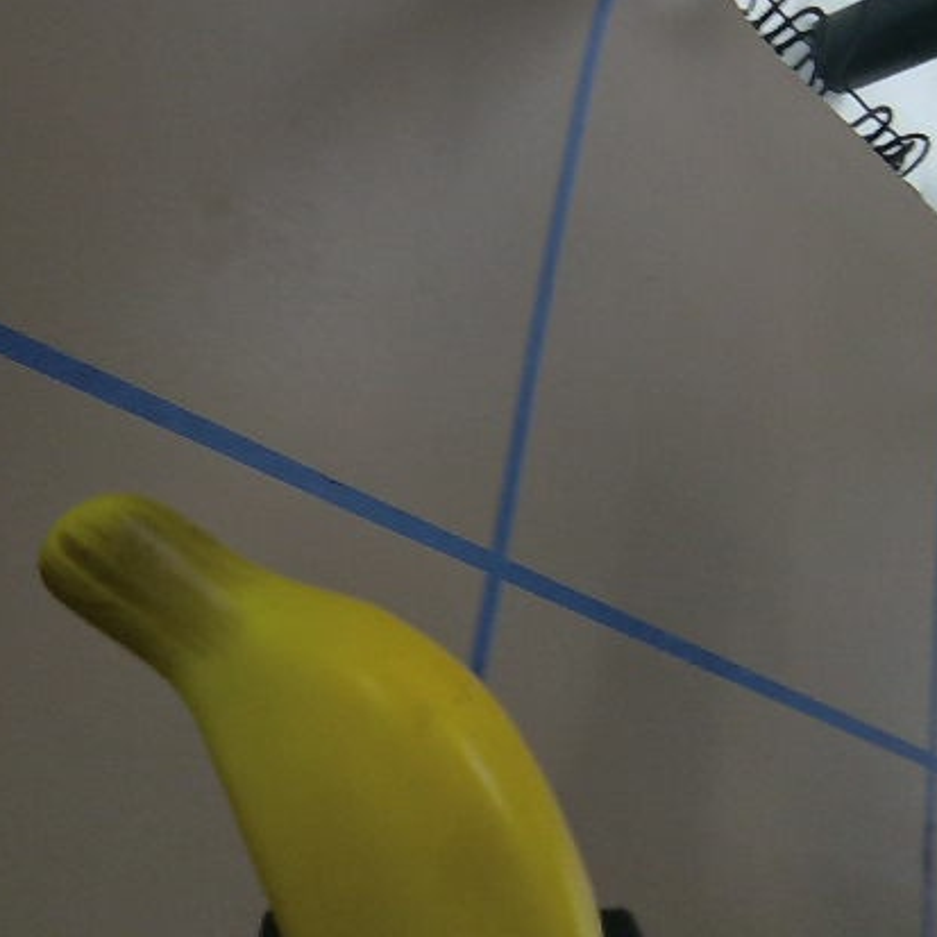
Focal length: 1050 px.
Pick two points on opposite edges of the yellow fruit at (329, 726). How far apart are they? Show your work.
Physical size: about 3.3 cm
Endpoints: (230, 794), (444, 649)
Apparent size = sqrt((444 - 230)^2 + (794 - 649)^2) = 258 px
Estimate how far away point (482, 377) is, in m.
0.489
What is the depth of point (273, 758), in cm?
13.2
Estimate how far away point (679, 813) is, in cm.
52.7
